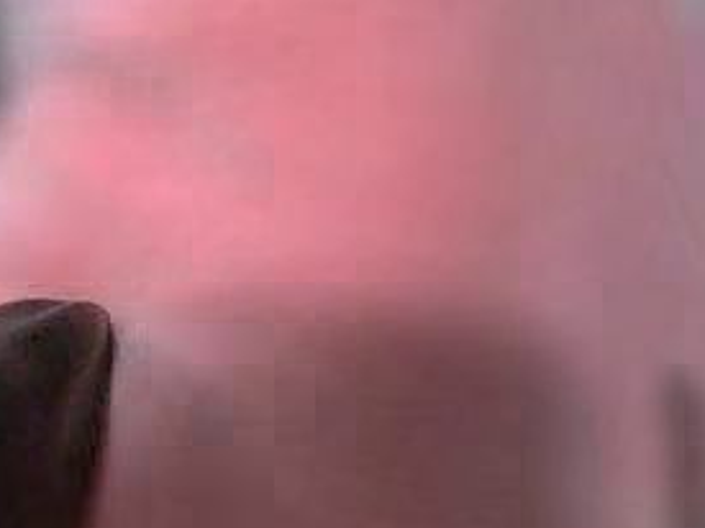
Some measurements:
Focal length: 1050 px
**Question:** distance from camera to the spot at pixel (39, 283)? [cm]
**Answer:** 11.6 cm.

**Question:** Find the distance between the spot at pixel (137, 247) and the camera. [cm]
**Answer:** Depth: 11.6 cm.

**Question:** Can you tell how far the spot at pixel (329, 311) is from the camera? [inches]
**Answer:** I'd estimate 4.6 in.

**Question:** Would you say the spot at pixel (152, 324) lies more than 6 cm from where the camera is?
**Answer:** Yes.

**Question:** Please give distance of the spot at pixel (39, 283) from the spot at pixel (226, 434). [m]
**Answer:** Approximately 0.028 m.

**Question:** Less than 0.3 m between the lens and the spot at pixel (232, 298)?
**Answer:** Yes.

